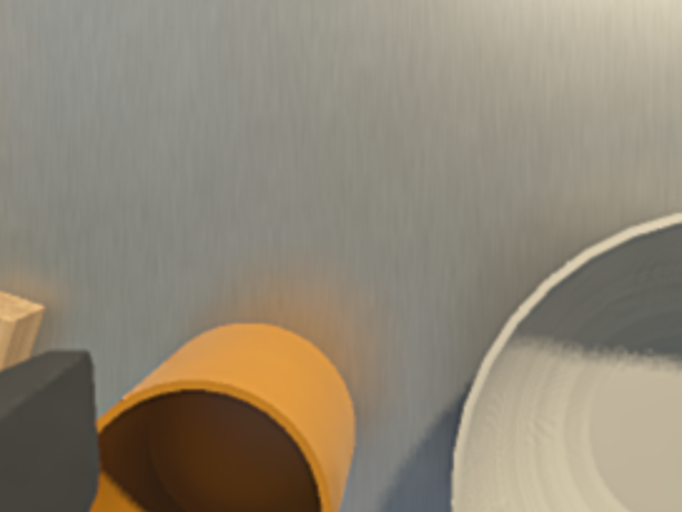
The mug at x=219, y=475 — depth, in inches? 15.8in
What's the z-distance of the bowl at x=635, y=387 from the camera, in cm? 37.8cm
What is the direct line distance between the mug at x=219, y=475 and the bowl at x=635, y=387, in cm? 17.5cm
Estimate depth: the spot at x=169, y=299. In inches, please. 15.6in
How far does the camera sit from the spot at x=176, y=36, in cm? 38.2cm
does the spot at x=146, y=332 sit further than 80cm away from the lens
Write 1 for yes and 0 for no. 0
